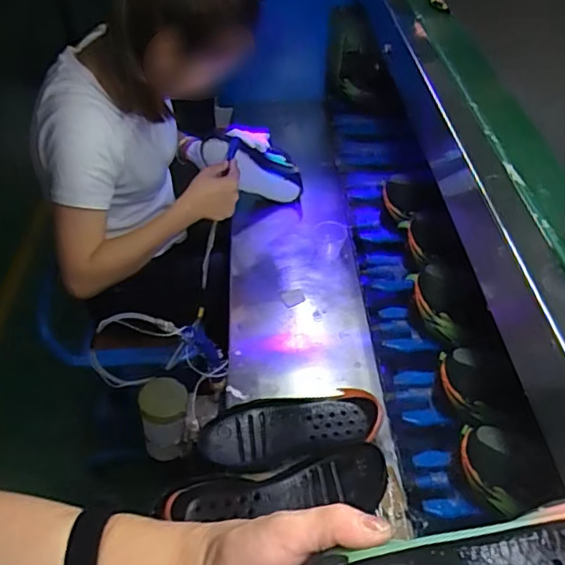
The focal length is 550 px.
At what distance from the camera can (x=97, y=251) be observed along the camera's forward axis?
0.93 meters

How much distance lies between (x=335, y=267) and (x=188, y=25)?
508 millimetres

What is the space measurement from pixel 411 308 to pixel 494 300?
16.1 cm

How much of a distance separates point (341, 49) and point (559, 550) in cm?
141.4

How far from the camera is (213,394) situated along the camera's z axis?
3.054 feet

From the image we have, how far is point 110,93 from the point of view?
94.0 cm

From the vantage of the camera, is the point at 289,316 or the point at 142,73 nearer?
the point at 142,73

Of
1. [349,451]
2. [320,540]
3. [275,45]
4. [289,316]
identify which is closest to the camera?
[320,540]

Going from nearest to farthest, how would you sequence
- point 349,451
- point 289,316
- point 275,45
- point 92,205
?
point 349,451 → point 92,205 → point 289,316 → point 275,45

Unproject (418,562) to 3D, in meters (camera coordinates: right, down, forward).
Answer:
(0.073, 0.150, 0.296)

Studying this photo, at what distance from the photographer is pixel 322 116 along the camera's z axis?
166.8 centimetres

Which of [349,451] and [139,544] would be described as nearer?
[139,544]

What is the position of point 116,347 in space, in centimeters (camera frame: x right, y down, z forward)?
(-37.7, 14.8, 125.7)

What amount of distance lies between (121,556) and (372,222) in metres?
0.96

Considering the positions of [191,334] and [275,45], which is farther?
[275,45]

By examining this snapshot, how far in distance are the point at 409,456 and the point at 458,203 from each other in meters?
0.58

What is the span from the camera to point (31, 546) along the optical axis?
0.35 meters

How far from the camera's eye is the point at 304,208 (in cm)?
121.2

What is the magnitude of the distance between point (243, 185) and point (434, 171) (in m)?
0.41

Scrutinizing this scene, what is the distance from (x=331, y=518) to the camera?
1.021 ft

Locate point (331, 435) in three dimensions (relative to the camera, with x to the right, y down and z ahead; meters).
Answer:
(0.070, 0.222, 0.800)

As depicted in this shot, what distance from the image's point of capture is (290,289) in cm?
103.2

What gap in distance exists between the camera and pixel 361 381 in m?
0.88
